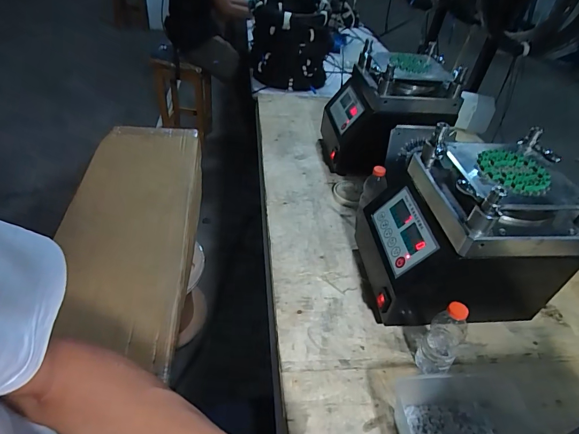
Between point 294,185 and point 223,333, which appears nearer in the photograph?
point 294,185

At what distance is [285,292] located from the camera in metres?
0.688

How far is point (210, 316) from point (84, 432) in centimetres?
123.1

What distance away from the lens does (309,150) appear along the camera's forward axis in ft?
3.576

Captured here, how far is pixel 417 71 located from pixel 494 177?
473 millimetres

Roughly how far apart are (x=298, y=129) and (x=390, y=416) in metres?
0.896

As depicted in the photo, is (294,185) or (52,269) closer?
(52,269)

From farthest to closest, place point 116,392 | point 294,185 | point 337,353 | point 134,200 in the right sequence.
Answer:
point 134,200, point 294,185, point 337,353, point 116,392

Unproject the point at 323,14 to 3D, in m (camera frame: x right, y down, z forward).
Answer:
(0.130, -0.776, 1.400)

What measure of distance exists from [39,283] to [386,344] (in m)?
0.520

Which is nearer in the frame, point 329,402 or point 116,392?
point 116,392

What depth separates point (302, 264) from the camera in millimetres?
748

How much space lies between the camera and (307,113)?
1.282m

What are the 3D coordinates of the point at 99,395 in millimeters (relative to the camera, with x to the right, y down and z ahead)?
(-162, 152, 311)

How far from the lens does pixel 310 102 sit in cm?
135.3

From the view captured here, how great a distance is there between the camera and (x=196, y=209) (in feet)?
3.502

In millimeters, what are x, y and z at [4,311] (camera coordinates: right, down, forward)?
(-211, 70, 271)

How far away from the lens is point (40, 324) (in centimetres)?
30.4

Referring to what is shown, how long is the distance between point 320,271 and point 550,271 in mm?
453

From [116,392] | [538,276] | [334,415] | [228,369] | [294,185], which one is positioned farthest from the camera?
[228,369]

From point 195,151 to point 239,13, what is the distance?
149.9 centimetres

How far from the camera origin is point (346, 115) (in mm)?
983

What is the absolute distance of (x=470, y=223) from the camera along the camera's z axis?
50.2 cm
